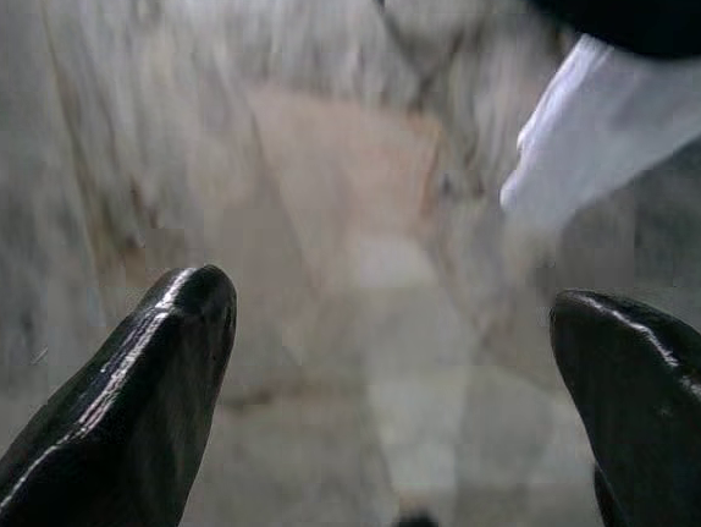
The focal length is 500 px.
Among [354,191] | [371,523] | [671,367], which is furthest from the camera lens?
[354,191]

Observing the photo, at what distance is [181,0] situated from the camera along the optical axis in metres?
0.905

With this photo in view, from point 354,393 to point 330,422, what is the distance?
0.051 meters

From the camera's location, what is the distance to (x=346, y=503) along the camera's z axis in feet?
2.073

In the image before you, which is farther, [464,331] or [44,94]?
[44,94]

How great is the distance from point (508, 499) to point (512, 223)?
1.214 feet

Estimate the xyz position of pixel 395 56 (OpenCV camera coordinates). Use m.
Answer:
(0.074, -0.344, 0.819)

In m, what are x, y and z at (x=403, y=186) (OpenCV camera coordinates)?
(0.080, -0.116, 0.745)

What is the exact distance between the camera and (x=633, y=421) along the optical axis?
0.073 metres

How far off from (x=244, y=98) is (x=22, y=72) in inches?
16.81

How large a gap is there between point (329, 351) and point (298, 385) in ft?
0.205

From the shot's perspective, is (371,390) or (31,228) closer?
(371,390)

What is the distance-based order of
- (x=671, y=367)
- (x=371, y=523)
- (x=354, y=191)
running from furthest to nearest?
(x=354, y=191), (x=371, y=523), (x=671, y=367)

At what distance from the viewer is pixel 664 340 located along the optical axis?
7.0 cm

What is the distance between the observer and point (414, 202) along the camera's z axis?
0.735 metres

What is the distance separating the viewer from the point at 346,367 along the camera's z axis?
678mm

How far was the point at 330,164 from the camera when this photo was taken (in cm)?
77.5

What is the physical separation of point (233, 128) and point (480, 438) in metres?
0.604

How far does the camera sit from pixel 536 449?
0.623 m

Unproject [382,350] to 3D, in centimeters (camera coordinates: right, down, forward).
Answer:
(4.4, 12.0, 67.8)

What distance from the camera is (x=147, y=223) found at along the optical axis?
2.590 ft

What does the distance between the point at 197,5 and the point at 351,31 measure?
0.292 m

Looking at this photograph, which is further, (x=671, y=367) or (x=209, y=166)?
(x=209, y=166)
